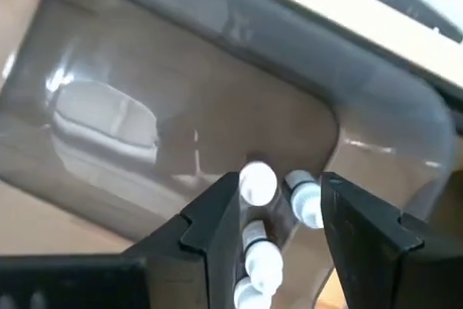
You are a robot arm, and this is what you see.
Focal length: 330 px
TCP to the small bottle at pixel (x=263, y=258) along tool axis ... 2.2 cm
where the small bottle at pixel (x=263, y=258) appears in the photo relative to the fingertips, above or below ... below
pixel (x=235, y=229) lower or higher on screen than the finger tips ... lower
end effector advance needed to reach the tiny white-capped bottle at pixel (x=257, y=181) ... 2.5 cm
